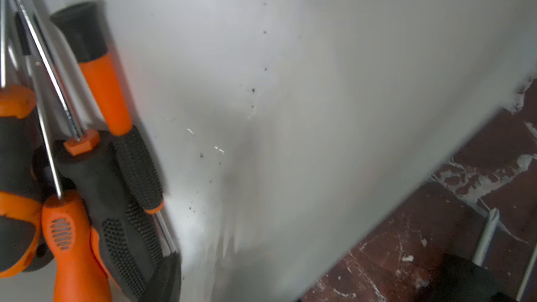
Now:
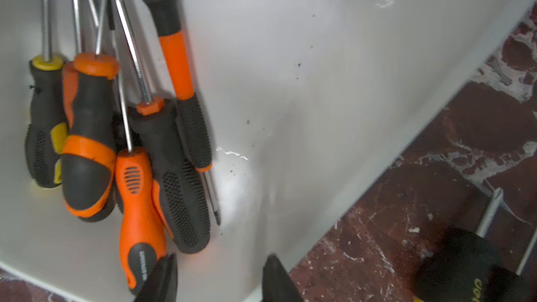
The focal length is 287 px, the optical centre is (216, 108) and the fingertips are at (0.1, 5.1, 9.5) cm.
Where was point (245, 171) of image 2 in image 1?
[205, 209]
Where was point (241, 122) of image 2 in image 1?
[193, 155]
